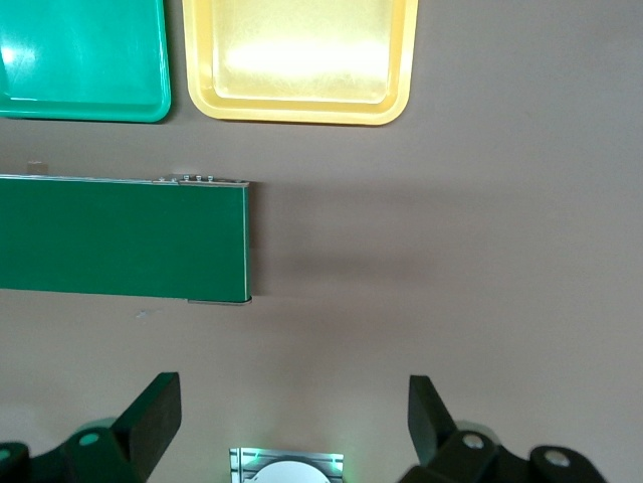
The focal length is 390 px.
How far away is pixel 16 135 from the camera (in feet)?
1.709

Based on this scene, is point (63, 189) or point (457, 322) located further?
point (457, 322)

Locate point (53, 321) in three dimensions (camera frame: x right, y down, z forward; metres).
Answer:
(-0.428, 0.124, 0.610)

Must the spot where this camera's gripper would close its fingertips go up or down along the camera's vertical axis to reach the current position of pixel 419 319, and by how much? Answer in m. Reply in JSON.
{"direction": "down", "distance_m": 0.053}

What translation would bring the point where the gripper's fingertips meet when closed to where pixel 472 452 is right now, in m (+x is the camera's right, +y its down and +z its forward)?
(0.049, -0.006, -0.064)

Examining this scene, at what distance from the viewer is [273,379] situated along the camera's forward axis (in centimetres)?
62.5

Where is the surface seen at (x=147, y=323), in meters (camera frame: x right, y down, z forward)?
(-0.276, 0.125, 0.603)

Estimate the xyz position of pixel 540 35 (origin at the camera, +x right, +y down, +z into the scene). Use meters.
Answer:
(0.255, -0.245, 0.456)

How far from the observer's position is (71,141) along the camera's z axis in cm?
52.0

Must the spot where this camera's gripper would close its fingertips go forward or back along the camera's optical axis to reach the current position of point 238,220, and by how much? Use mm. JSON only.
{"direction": "forward", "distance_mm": 311}

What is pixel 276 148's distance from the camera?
0.510m

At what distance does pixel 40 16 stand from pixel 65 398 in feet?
1.905

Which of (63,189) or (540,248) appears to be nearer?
(63,189)

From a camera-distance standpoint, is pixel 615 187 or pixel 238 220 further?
pixel 615 187

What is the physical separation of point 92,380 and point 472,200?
2.173 ft

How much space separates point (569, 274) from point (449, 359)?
211 millimetres

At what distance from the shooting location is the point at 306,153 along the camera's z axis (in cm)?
51.1

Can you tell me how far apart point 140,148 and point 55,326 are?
32.9cm

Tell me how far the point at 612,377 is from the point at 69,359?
2.831 feet

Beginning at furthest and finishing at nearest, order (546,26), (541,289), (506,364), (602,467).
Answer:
(602,467) → (506,364) → (541,289) → (546,26)

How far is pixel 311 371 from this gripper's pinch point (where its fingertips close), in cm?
47.5

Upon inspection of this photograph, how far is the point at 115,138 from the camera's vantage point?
516 millimetres

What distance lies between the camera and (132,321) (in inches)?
23.75

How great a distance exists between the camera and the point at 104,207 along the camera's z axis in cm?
47.3

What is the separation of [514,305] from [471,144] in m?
0.244

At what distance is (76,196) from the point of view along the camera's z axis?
47.0cm

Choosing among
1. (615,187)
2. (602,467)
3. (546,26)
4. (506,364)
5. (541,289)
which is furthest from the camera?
(602,467)
